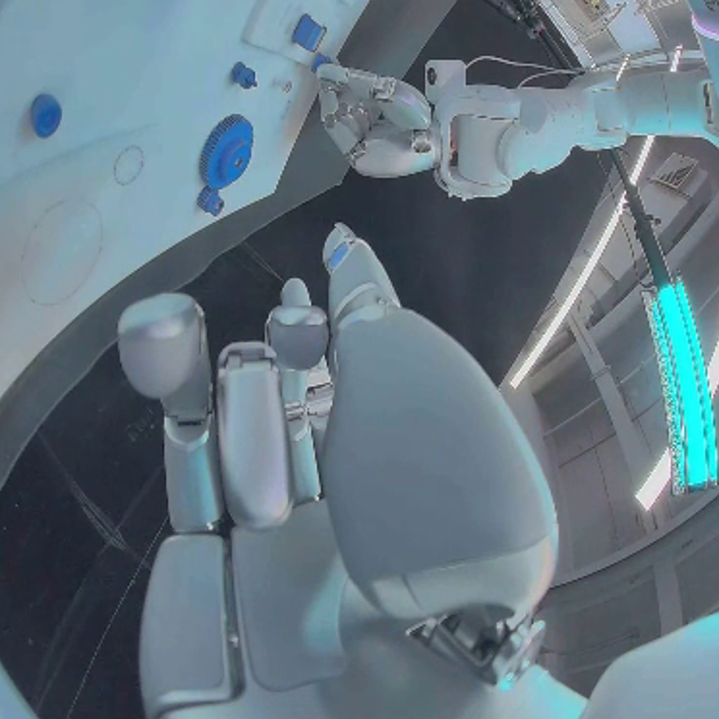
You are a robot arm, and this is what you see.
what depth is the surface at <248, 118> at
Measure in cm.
About 19.7 centimetres.

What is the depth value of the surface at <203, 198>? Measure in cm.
About 20.6 centimetres.

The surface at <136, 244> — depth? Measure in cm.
About 16.2 centimetres.

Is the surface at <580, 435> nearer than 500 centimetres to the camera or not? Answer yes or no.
Yes.

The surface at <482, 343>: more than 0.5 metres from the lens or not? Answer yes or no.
Yes.

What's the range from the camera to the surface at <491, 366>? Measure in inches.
About 48.5 inches.

